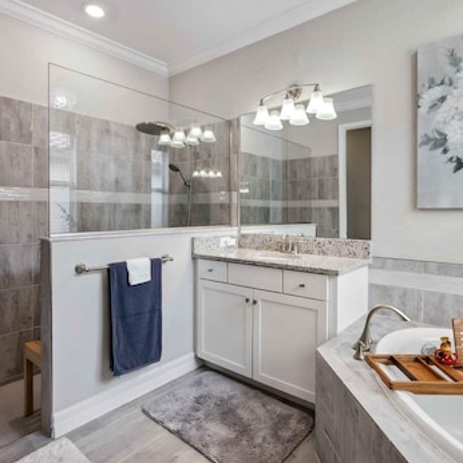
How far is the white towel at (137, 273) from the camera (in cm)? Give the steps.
Endpoints: (138, 257), (138, 285)
True span ≈ 16.8 cm
Span in the image = 285 - 257 = 28 px
Focal length ≈ 340 px
Distance = focal length × true span / span in the image = 340 × 16.8 / 28 = 204.0 cm
